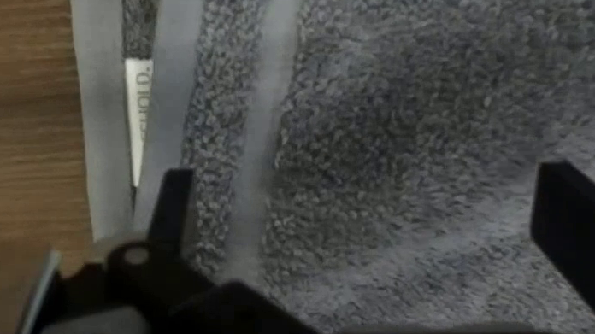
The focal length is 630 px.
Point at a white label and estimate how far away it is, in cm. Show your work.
Position in the image: (138, 66)
Endpoints: (138, 59), (138, 179)
Span in pixels = 179 − 59 = 120 px
True span ≈ 3.9 cm
Depth = focal length × true span ÷ span in pixels = 630 × 3.9 ÷ 120 = 20.5 cm
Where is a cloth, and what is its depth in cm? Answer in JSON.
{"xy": [377, 79], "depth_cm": 18.4}
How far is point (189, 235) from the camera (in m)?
0.146
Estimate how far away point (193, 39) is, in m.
0.179
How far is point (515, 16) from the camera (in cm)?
17.9
